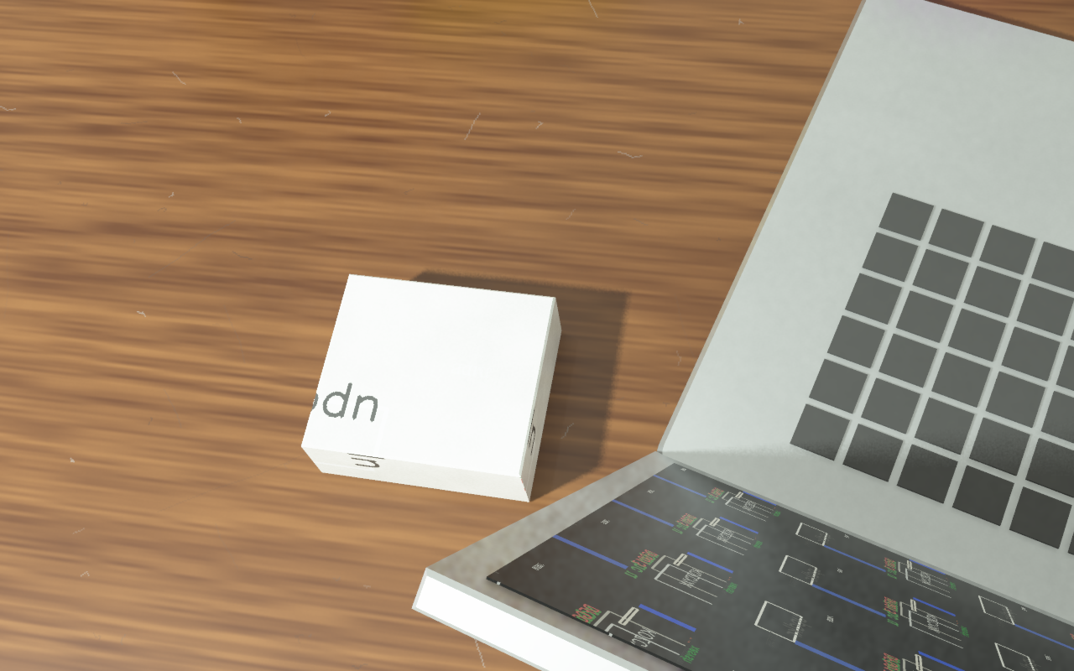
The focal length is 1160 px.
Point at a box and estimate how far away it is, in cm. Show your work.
Pixel: (435, 387)
Opposite edges: (323, 368), (548, 400)
Size in the image = √((548 - 323)² + (400 - 368)²) = 227 px
True size ≈ 8.1 cm
Distance from the camera = focal length · true size / size in the image = 1160 · 8.1 / 227 = 41.4 cm
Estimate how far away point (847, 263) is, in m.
0.433
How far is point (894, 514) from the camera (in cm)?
39.0
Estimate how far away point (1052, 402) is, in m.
0.401
